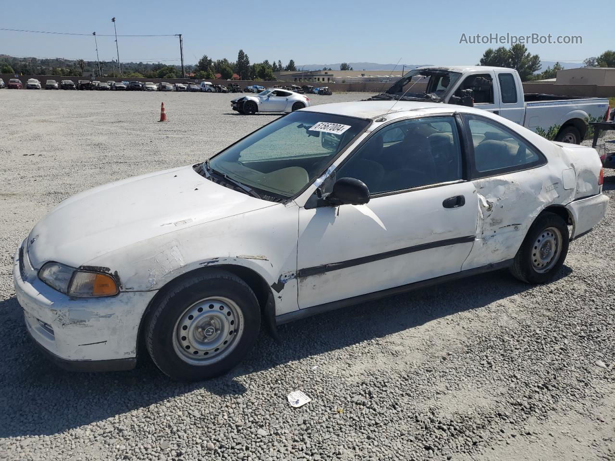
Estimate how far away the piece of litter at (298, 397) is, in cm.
295.3
